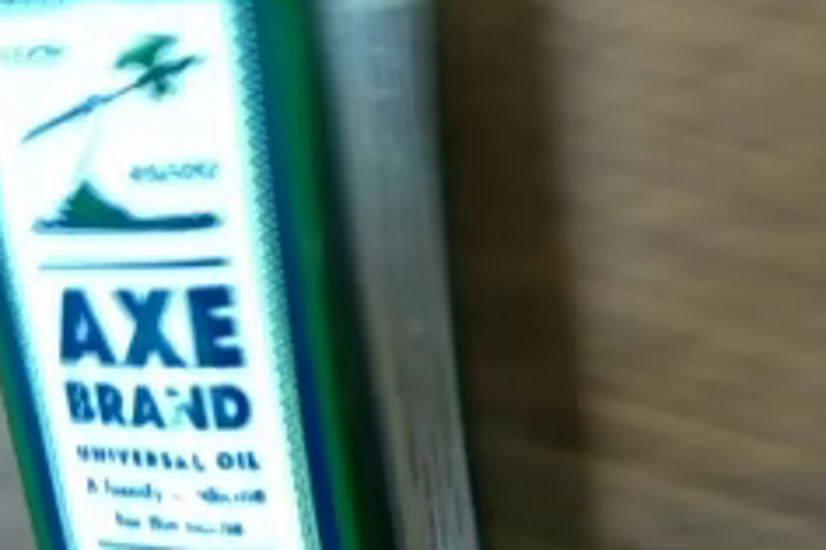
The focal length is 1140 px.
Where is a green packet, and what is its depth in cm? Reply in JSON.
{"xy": [169, 12], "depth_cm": 8.1}
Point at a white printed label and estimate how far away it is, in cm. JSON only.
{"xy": [106, 68], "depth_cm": 8.3}
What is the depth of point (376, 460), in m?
0.09
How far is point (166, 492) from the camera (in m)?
0.09
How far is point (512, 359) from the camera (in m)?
0.11
